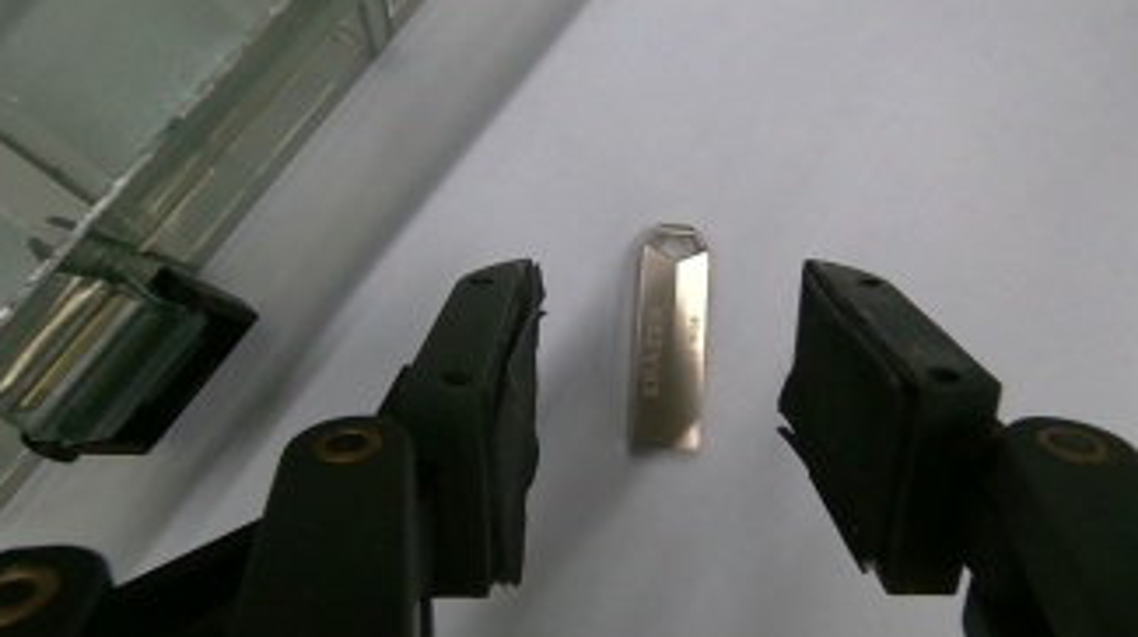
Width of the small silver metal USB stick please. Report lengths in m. 0.012
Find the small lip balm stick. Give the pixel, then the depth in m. not in frame
